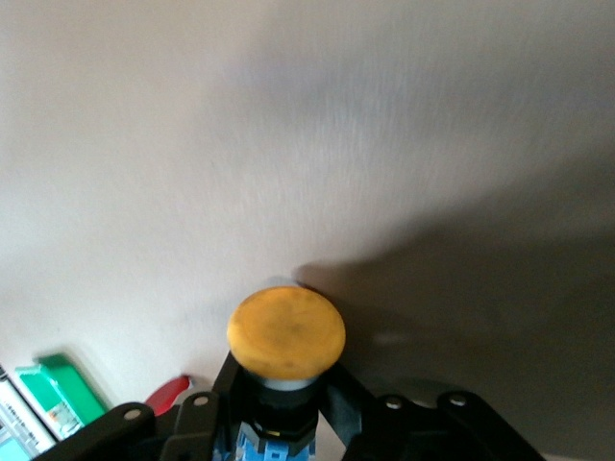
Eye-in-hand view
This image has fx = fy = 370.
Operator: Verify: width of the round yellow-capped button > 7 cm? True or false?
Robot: False
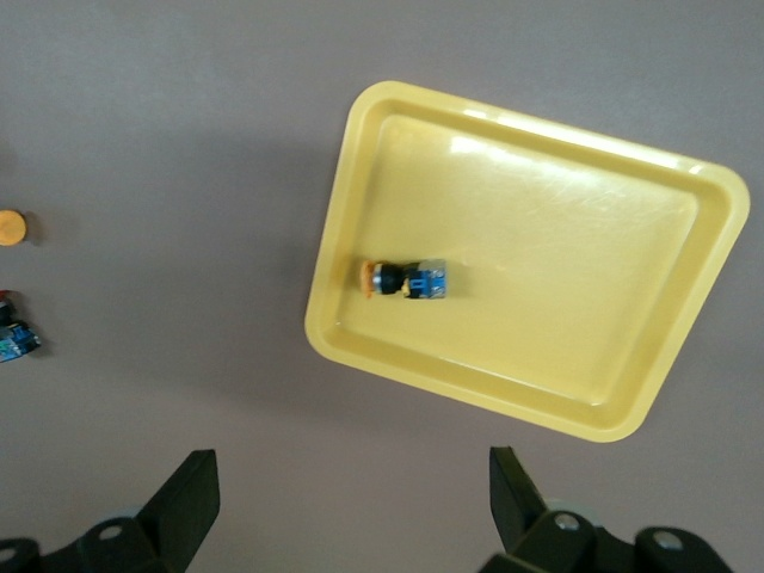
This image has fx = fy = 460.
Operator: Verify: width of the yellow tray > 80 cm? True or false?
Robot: False
